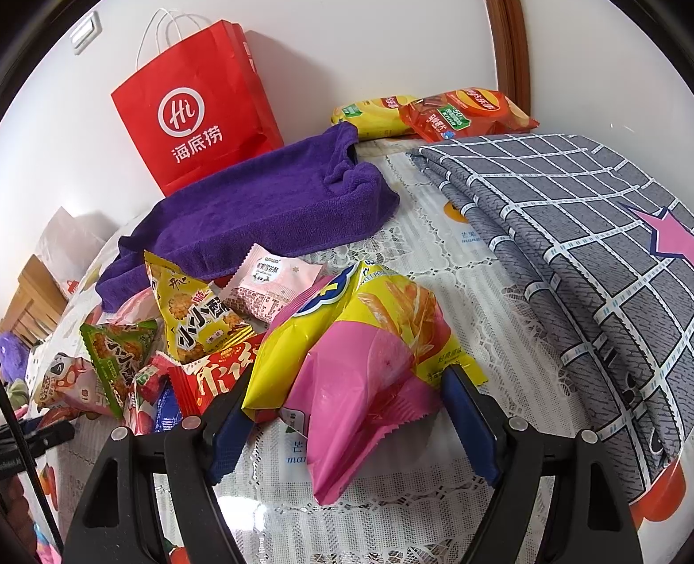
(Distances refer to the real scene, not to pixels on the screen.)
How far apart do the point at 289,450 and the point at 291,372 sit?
49 mm

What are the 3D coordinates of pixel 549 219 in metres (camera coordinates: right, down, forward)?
(0.121, -0.040, 0.129)

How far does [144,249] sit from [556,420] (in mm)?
444

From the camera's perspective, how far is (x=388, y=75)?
395 mm

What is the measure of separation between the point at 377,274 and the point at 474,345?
2.60 inches

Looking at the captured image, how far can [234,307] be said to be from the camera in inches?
6.90

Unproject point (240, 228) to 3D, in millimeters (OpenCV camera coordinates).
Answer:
(-80, -41, 192)

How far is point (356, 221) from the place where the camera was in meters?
0.19

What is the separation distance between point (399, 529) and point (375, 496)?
18 mm

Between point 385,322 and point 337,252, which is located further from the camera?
point 337,252

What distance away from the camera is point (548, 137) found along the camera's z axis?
0.23m

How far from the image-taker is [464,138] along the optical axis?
0.817 ft

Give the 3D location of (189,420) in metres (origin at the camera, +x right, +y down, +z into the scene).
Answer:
(-0.051, 0.043, 0.069)

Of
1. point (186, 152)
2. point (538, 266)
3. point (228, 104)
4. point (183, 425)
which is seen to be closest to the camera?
point (183, 425)

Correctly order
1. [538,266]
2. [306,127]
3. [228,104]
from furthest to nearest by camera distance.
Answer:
[306,127], [228,104], [538,266]

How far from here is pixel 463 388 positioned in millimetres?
86

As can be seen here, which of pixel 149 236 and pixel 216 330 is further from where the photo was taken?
pixel 149 236

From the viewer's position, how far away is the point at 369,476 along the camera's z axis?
91mm

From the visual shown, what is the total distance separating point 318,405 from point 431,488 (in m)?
0.06

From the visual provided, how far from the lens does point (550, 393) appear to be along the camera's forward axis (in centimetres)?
9.2

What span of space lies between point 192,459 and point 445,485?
3.61 inches

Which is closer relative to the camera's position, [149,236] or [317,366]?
[317,366]

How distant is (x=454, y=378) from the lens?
9.2 cm
